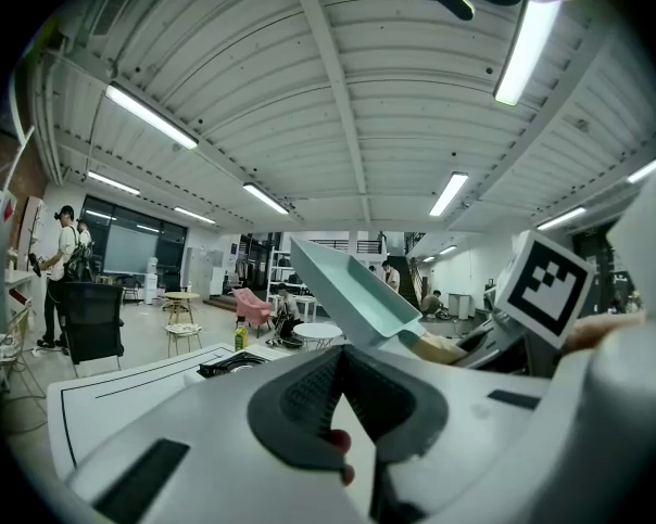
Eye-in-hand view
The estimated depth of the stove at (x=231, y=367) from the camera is 0.44 m.
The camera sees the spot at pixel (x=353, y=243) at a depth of 4.33 m.
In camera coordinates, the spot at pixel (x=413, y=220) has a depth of 3.90 m.
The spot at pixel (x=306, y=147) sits 1.96 m from the camera.
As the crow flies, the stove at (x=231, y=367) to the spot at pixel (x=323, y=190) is 3.14 m.
